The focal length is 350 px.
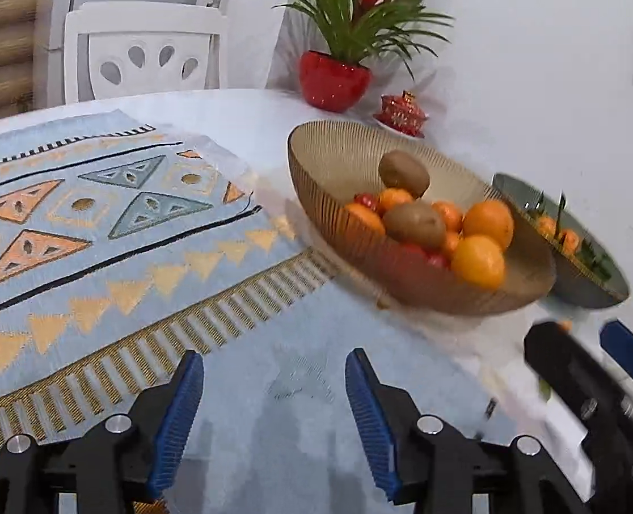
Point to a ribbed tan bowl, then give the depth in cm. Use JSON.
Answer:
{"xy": [329, 164], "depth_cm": 35.4}

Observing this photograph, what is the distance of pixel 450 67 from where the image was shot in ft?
2.098

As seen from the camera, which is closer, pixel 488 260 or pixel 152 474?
pixel 152 474

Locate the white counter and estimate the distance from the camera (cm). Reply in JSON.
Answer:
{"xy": [260, 107], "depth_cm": 58.4}

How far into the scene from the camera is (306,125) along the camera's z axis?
320 mm

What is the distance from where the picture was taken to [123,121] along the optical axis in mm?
373

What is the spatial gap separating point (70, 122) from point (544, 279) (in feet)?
1.793

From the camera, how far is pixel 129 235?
0.706 ft

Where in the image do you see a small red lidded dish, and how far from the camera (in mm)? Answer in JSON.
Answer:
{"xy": [402, 113], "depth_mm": 638}

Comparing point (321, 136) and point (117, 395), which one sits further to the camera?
point (321, 136)

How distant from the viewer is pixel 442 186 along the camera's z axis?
1.312 ft

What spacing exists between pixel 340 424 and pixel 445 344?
106 millimetres

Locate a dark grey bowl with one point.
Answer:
(590, 289)

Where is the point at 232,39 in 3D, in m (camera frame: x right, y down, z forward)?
(-0.188, -0.538, 0.727)

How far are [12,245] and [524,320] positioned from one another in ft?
1.521

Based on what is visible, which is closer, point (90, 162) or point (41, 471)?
point (41, 471)

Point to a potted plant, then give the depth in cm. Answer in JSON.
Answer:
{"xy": [337, 79], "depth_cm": 63.5}

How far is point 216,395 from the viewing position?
0.503 feet

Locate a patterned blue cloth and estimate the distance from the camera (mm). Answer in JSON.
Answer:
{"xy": [16, 260], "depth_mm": 162}

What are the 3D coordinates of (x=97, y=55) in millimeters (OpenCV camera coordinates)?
(-379, -375, 465)

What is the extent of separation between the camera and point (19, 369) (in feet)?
0.390

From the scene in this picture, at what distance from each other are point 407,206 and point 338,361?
0.537 ft

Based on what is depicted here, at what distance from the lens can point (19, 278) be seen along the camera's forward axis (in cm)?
15.5
